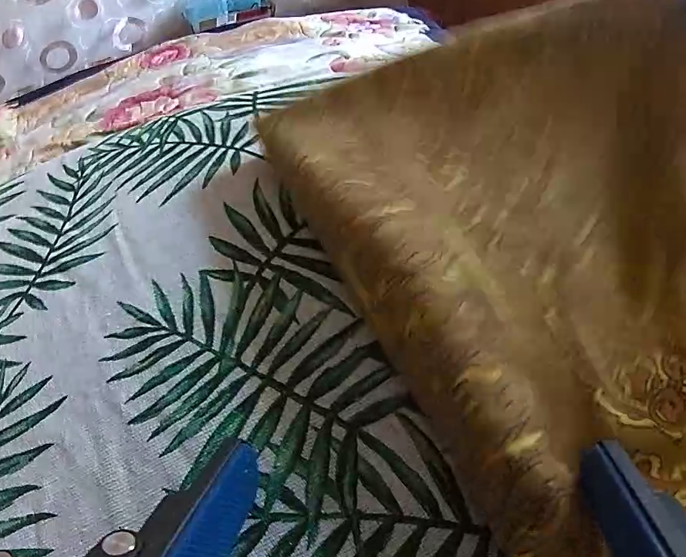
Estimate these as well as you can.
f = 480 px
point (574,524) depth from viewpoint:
3.5 inches.
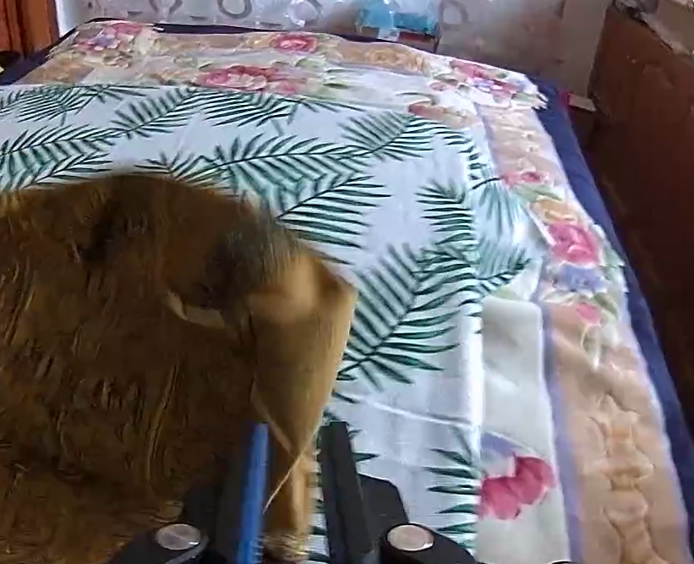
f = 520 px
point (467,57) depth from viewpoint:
80.9 inches.
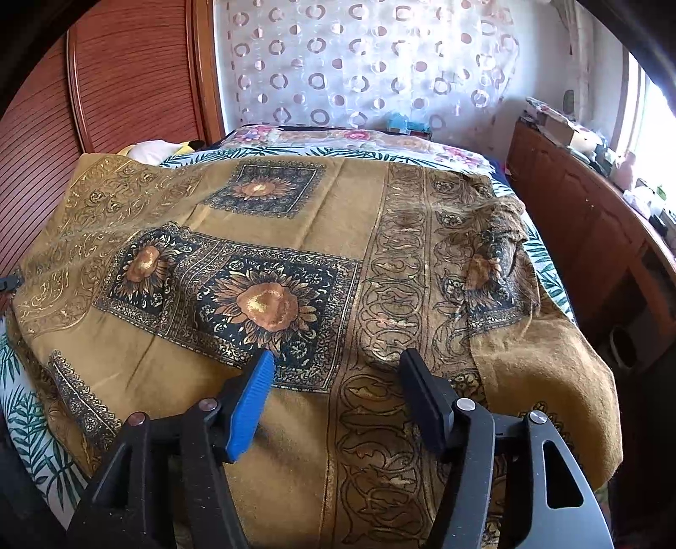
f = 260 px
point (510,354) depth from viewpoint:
4.8 inches.
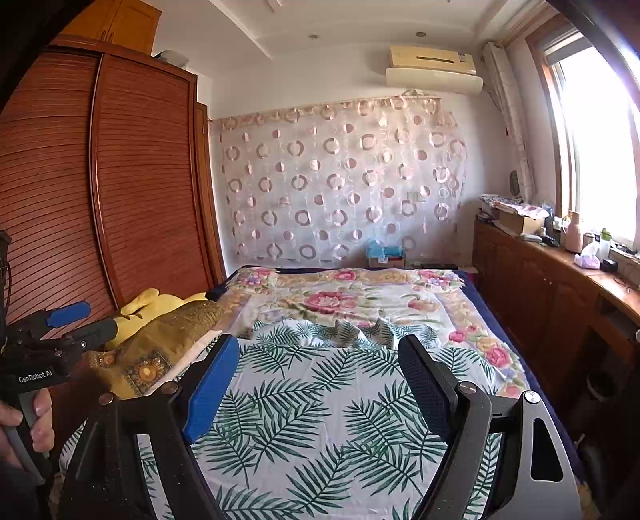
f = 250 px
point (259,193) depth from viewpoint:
84.5 inches.
